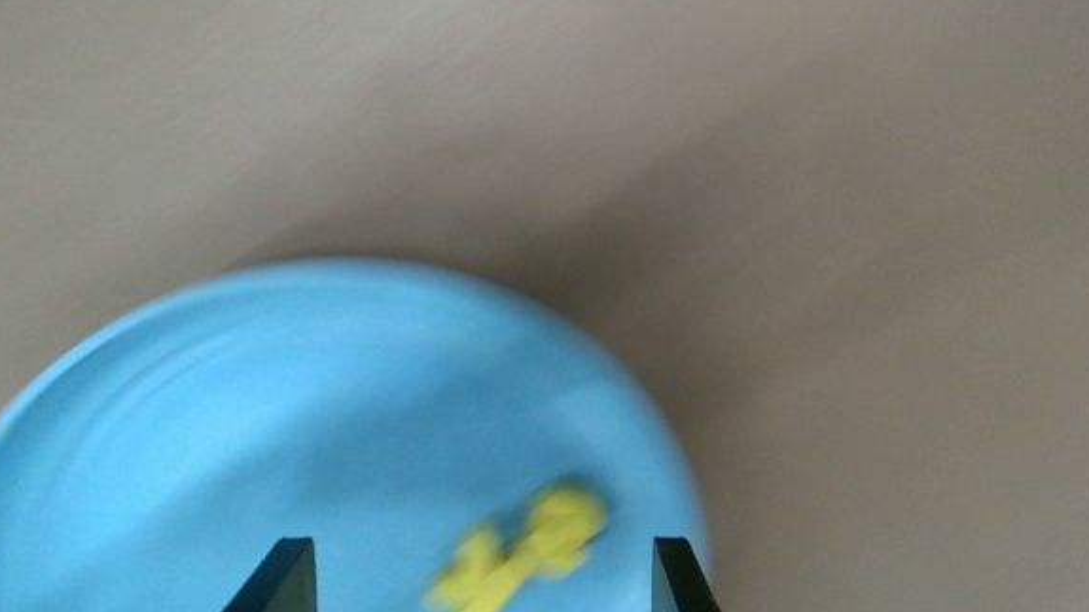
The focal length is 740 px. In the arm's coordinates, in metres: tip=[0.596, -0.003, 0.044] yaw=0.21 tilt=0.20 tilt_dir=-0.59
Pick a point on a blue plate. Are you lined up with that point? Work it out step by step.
Blue plate: at (201, 412)
Going straight down, the gripper lands at: (471, 471)
Offset right in the image: about -0.071 m
Offset up in the image: about 0.023 m
Image right, in the arm's axes = (cos(yaw), sin(yaw)) = (cos(0.21), sin(0.21)) = (0.978, 0.208)
Image up, in the arm's axes = (-sin(yaw), cos(yaw)) = (-0.208, 0.978)
Move = offset right * image right + offset up * image up = -0.071 * (0.978, 0.208) + 0.023 * (-0.208, 0.978) = (-0.074, 0.008) m
New position = tip + move = (0.596, -0.003) + (-0.074, 0.008) = (0.522, 0.005) m
Length of the move = sqrt((-0.074)^2 + 0.008^2) = 0.074 m
Lined up (within 0.02 m)? 0.074 >= 0.02, so no
